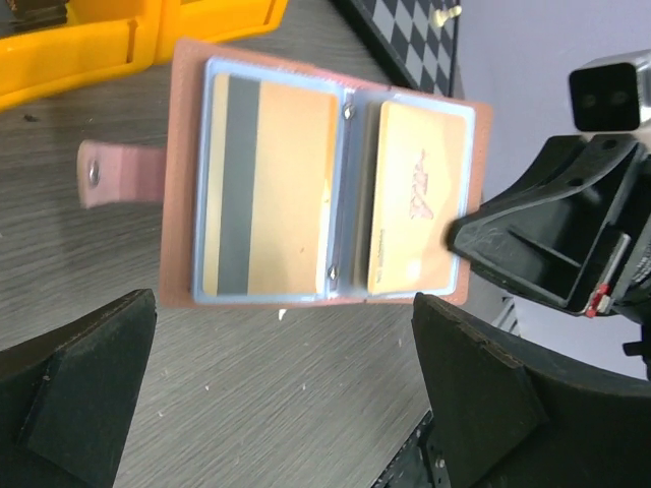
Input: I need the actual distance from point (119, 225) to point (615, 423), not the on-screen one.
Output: 0.235 meters
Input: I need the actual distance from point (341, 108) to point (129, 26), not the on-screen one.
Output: 0.111 meters
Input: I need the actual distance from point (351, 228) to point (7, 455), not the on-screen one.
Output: 0.148 meters
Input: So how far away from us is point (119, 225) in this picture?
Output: 0.235 meters
